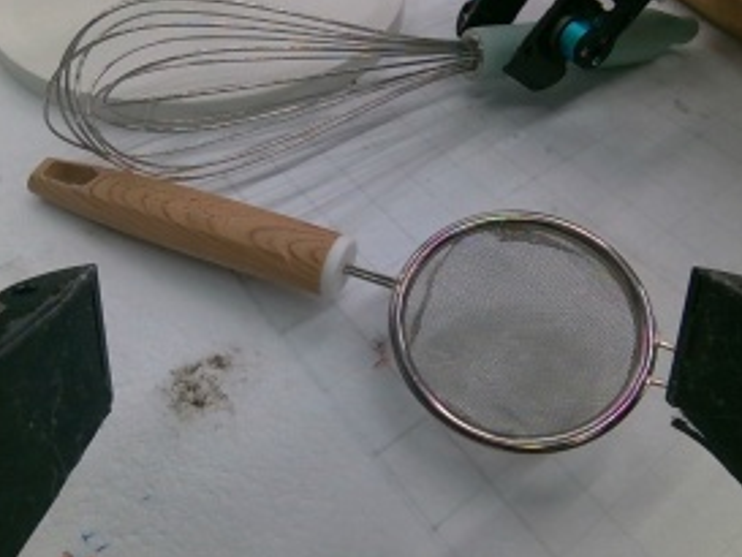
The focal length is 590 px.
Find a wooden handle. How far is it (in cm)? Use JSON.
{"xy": [202, 224], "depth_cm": 18.7}
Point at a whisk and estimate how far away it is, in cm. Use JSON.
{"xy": [254, 74], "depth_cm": 25.0}
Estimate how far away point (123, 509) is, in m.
0.152
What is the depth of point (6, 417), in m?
0.066
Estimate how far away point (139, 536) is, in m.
0.148
